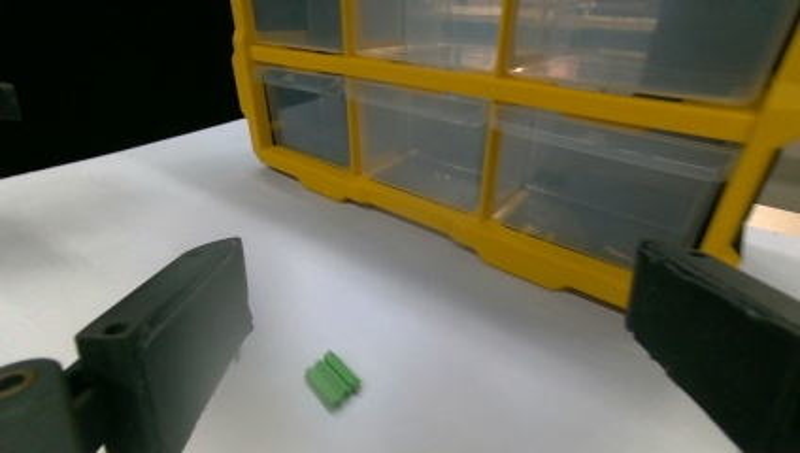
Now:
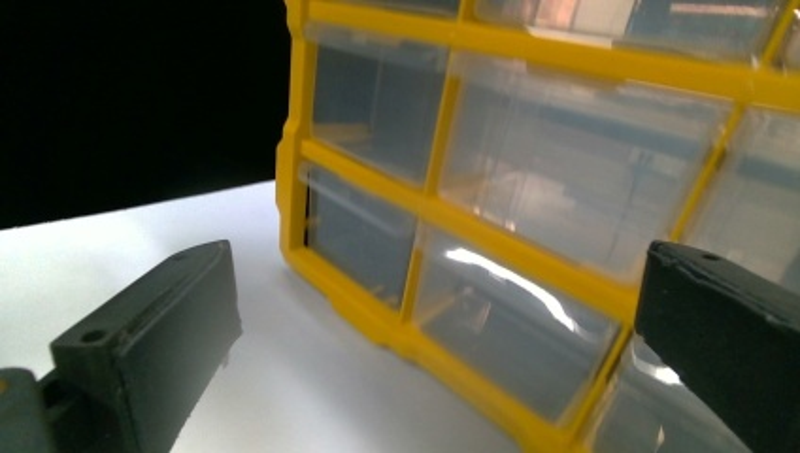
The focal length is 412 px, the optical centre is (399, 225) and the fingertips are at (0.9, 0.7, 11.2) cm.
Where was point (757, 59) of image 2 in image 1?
out of view
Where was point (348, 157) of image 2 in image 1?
[286, 47]
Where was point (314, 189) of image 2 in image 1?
[267, 86]
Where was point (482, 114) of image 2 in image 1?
out of view
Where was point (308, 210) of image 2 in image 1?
[270, 115]
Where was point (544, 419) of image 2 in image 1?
[465, 210]
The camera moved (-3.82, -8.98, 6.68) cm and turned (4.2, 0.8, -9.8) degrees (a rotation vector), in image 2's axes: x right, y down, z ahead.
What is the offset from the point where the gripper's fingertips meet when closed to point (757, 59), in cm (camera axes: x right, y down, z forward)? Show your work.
Match in image 1: out of view, so can't triangulate
Depth ≈ 13.7 cm
Right of the camera = (x − centre x) × depth / focal length = (757 − 399) × 13.7 / 412 = 11.9 cm
Down from the camera = (y − centre y) × depth / focal length = (59 − 225) × 13.7 / 412 = -5.5 cm
From the fingertips = (right, down, depth) − fingertips = (11.9, -5.5, 13.7) − (0.9, 0.7, 11.2) = (11.0, -6.2, 2.5) cm
Between the fingers? no
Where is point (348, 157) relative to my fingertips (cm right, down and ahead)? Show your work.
Match in image 1: (286, 47)
Lens distortion: small
Without the rotation = (286, 47) rotated by (-4.2, -0.8, 9.8) degrees = (312, 65)
Disparity in y = 65 − 157 = -92 px
Pixels from centre = 65 − 225 = -160 px
Depth = (focal length × move down − pixels from centre × move ahead) / disparity = (412 × (-8.98) − (-160) × 6.68) / (-92) = (-3699.76 − (-1068.8)) / (-92) = -2630.96 / (-92) = 28.6 cm
Right of the camera = (x − centre x) × depth / focal length = (348 − 399) × 28.6 / 412 = -3.5 cm
Down from the camera = (y − centre y) × depth / focal length = (157 − 225) × 28.6 / 412 = -4.7 cm
From the fingertips = (right, down, depth) − fingertips = (-3.5, -4.7, 28.6) − (0.9, 0.7, 11.2) = (-4.4, -5.4, 17.4) cm
Between the fingers? no
